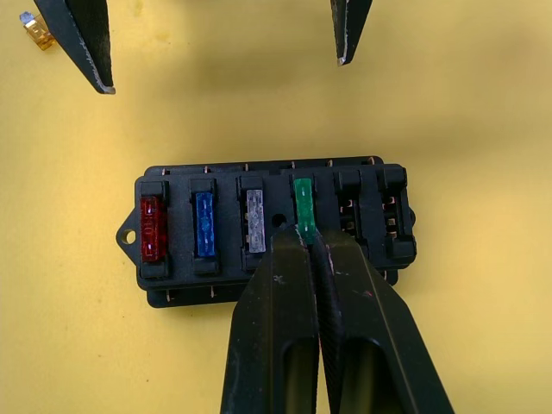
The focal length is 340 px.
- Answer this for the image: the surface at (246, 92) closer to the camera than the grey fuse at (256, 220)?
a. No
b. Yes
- a
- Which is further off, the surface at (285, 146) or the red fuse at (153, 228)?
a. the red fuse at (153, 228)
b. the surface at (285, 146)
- b
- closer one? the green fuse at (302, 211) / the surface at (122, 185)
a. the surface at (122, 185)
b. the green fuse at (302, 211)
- b
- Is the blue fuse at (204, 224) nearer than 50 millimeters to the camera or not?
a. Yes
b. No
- b
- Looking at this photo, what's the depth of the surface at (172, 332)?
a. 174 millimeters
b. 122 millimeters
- b
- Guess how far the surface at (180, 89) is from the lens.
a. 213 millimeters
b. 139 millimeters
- b
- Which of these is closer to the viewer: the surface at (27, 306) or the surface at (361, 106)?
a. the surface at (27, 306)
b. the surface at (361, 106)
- a
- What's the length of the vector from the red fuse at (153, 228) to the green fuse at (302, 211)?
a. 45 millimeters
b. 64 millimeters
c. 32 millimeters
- a
